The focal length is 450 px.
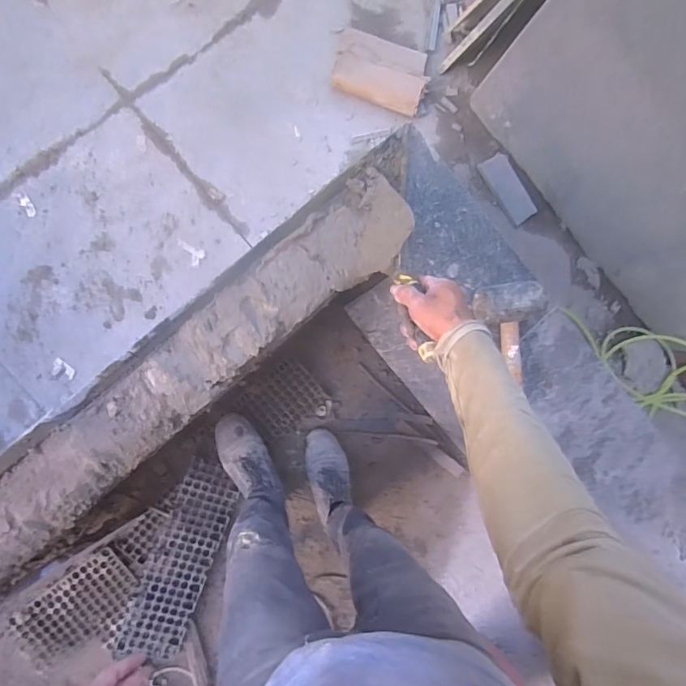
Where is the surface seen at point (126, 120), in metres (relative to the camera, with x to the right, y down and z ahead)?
(-0.533, -0.547, 1.112)

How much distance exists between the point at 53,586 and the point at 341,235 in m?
1.248

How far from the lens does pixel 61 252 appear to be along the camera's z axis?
108.3 cm

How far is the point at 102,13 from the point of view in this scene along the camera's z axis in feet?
3.636

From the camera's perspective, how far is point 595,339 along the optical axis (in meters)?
1.258

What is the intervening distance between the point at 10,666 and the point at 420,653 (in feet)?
4.494

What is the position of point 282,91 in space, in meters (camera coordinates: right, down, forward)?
(-0.156, -0.650, 1.168)

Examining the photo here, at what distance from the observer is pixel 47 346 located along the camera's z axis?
107.4cm

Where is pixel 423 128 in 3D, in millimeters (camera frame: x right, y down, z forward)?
(215, -573, 1208)

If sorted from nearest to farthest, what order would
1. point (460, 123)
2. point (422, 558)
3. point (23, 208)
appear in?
point (23, 208) < point (460, 123) < point (422, 558)

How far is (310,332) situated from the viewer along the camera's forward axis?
1343mm

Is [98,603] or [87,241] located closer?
[87,241]

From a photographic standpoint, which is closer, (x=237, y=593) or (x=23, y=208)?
(x=237, y=593)

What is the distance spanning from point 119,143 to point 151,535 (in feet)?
3.394

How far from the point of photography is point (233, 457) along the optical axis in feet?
3.985

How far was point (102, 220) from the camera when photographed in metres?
1.099

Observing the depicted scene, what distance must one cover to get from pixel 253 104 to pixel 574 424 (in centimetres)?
105.0

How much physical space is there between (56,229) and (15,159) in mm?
196

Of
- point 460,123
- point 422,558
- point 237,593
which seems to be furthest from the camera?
point 422,558

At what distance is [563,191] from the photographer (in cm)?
115.9

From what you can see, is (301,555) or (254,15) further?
(301,555)

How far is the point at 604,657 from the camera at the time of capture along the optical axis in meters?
0.245

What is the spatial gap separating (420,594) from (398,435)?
733 mm
